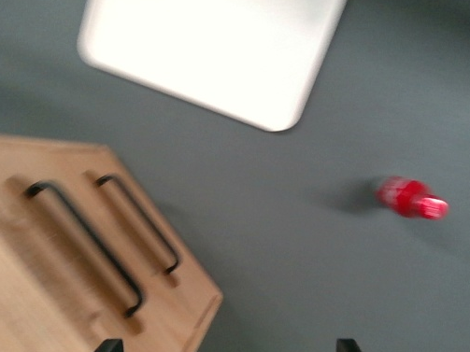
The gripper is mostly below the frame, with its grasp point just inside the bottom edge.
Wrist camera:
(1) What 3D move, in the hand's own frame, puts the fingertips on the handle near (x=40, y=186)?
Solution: left by 8.5 inches, up by 2.4 inches and forward by 9.3 inches
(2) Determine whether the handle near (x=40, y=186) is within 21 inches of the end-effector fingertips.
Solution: yep
